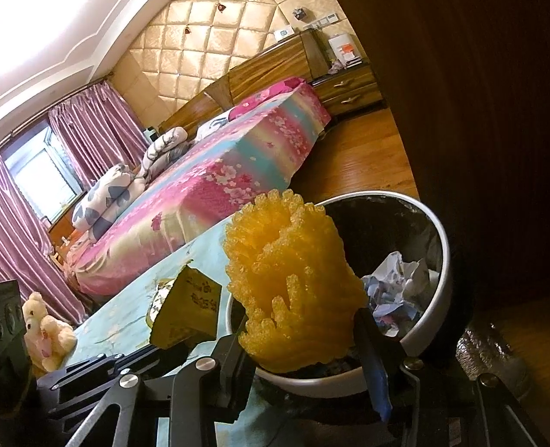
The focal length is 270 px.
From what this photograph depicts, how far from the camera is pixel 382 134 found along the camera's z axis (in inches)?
58.04

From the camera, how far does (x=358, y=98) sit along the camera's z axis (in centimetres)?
188.5

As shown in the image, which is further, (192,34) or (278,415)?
(192,34)

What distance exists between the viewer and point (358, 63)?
1.756 metres

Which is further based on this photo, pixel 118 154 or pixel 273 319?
pixel 118 154

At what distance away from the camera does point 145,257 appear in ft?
3.072

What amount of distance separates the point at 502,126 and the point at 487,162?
60mm

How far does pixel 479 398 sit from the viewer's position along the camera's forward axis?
0.046 m

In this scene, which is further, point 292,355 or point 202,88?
point 202,88

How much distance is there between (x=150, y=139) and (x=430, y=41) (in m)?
3.409

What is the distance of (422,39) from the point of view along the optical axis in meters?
0.225

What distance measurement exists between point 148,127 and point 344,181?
2.835 meters

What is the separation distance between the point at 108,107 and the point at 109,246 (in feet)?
8.361

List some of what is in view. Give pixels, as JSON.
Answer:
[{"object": "bin", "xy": [439, 290]}, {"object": "orange foam fruit net", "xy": [291, 275]}]

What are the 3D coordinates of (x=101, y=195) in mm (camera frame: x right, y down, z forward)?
(-1191, -217, 1546)

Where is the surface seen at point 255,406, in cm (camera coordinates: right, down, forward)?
(-1.8, 12.9, 15.9)

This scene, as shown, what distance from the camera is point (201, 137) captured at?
7.880 ft

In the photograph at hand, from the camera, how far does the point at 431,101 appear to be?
0.896ft
